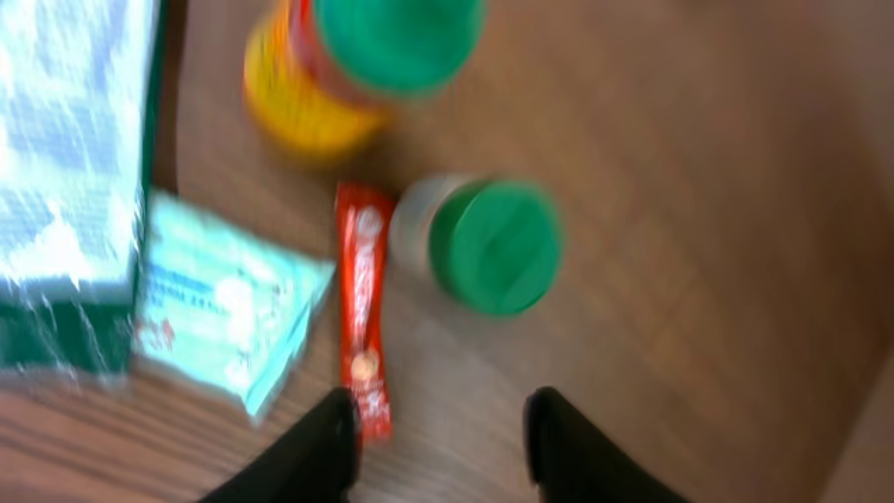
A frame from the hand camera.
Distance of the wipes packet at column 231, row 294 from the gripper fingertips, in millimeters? 158
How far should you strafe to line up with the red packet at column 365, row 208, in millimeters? 47 left
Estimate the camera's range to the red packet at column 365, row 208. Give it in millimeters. 255
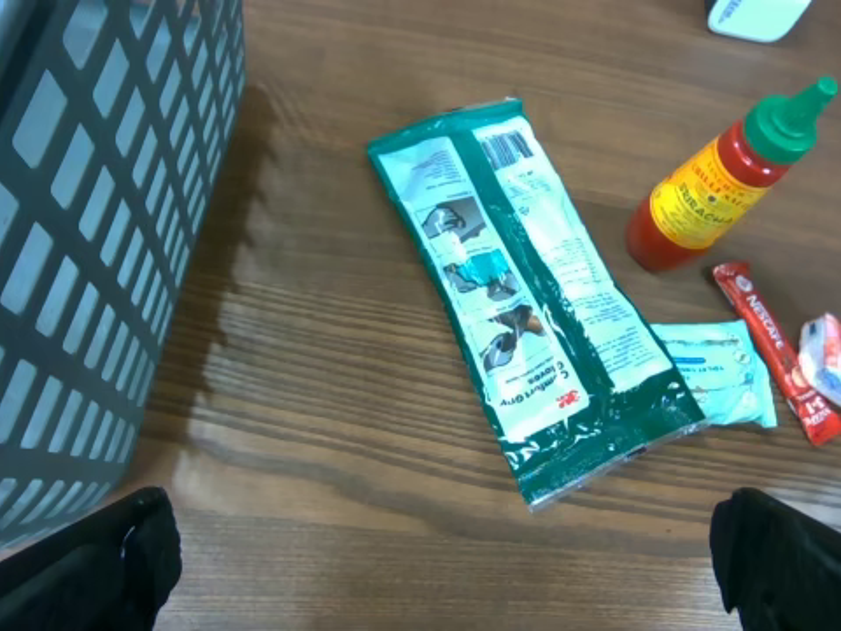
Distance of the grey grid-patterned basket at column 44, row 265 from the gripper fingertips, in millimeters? 175
